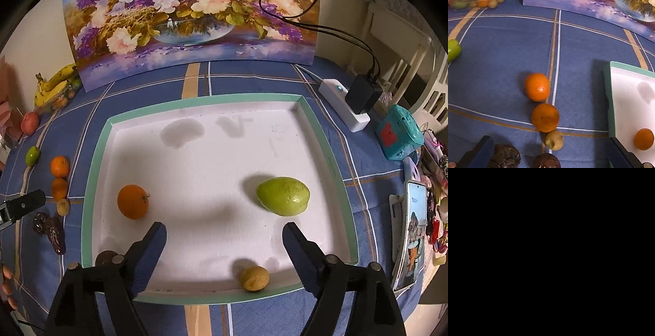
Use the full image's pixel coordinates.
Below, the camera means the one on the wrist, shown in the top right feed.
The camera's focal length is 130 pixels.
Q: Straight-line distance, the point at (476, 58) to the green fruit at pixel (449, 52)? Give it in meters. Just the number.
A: 0.056
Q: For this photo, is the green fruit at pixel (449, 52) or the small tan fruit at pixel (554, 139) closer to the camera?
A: small tan fruit
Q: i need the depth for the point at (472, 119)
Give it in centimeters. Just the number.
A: 16.2
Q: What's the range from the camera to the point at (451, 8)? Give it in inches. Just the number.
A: 11.0
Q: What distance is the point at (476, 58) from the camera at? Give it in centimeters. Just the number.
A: 20.9
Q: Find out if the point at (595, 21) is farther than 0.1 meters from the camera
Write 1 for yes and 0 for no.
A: 1
